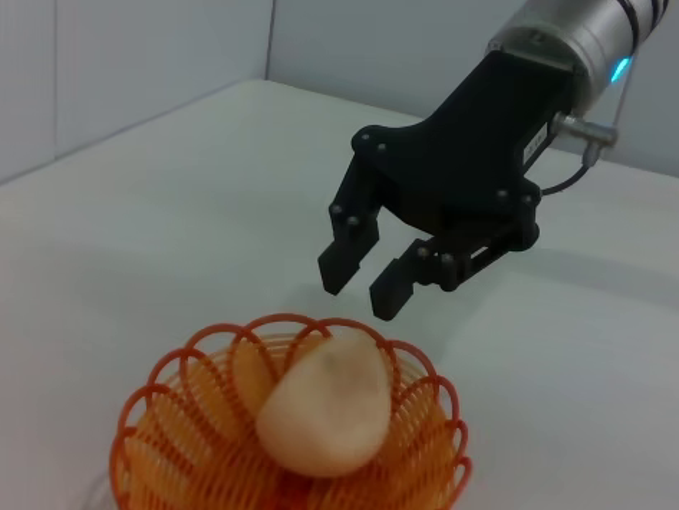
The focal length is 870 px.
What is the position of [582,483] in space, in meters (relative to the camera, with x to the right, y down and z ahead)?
(0.119, 0.113, 0.436)

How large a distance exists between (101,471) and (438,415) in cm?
15.7

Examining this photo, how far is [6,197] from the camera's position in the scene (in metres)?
0.607

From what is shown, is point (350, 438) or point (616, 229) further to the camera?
point (616, 229)

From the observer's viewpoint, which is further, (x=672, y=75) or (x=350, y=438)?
(x=672, y=75)

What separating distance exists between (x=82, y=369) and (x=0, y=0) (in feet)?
0.885

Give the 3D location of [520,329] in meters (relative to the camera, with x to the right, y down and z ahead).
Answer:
(0.117, 0.048, 0.567)

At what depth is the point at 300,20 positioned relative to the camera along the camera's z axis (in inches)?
38.38

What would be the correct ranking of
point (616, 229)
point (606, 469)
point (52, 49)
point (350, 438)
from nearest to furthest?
1. point (350, 438)
2. point (606, 469)
3. point (52, 49)
4. point (616, 229)

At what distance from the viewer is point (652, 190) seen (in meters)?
0.875

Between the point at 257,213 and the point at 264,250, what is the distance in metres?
0.063

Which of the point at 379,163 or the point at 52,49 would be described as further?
the point at 52,49

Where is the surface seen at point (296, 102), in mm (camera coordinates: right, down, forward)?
(-46, -163, 937)

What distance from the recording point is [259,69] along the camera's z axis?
988 mm

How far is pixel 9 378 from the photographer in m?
0.430

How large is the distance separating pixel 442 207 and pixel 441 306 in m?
0.206

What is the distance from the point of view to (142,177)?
2.239ft

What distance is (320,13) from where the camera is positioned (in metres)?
0.965

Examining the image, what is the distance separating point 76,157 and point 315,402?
15.58 inches

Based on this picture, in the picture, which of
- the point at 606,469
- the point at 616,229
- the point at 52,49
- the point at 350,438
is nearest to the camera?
the point at 350,438

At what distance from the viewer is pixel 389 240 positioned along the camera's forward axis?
0.658 metres

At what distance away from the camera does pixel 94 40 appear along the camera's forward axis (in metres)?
0.679

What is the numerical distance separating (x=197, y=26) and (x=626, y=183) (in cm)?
44.6
